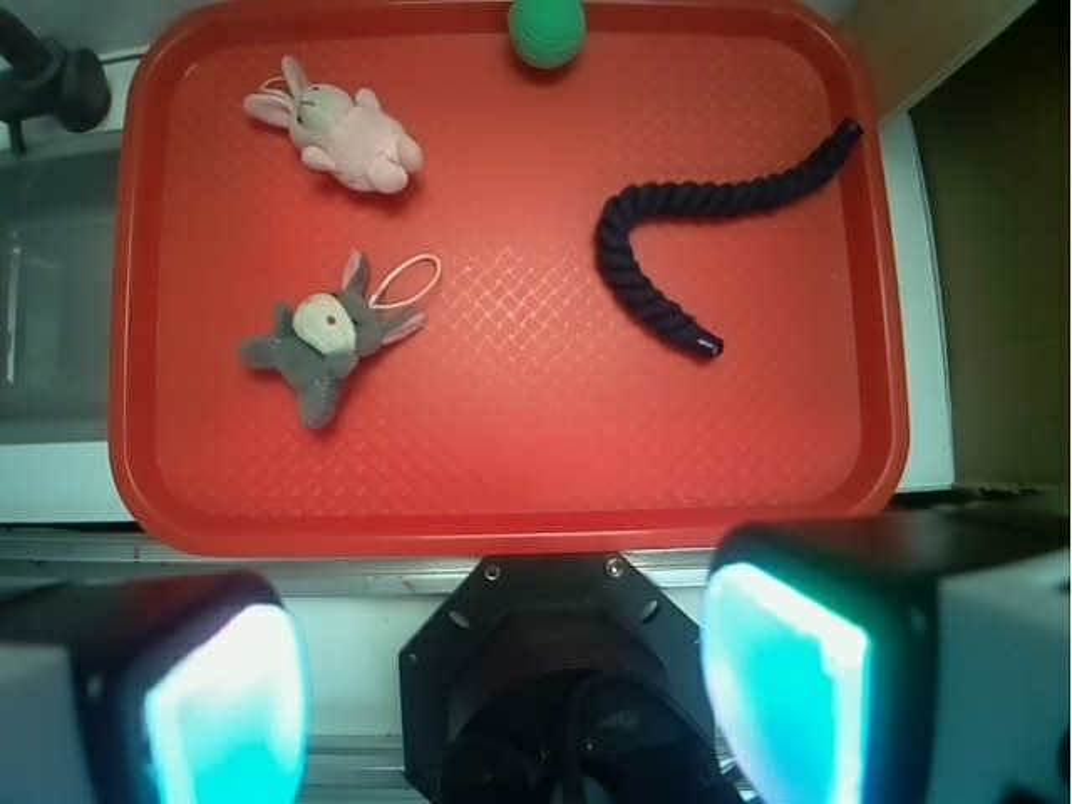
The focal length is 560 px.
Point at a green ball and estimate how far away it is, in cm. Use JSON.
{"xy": [548, 27], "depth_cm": 26.8}
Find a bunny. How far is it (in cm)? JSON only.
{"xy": [344, 136], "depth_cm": 26.2}
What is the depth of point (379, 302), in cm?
28.9
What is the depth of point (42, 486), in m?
0.285
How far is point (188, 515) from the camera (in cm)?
28.1
